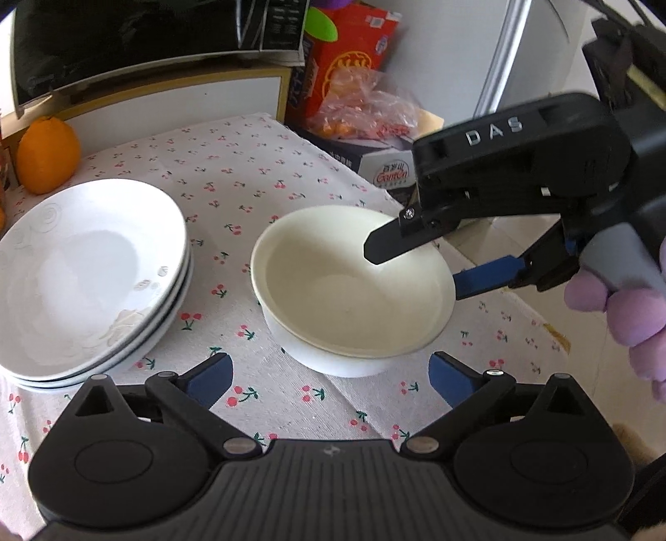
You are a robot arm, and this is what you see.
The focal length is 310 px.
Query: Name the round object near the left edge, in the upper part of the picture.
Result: It is an orange.
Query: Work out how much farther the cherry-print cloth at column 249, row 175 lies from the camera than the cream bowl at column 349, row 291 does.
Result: About 128 mm further away.
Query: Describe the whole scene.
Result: A table covered with a cherry-print cloth holds a stack of white dishes on the left and a cream bowl resting in a white one near the center. A black gripper with blue-tipped jaws reaches in from the right, and another black gripper spans the bottom of the view. An orange, a dark appliance and some packaged goods are toward the back.
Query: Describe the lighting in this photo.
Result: Bright, soft indoor light
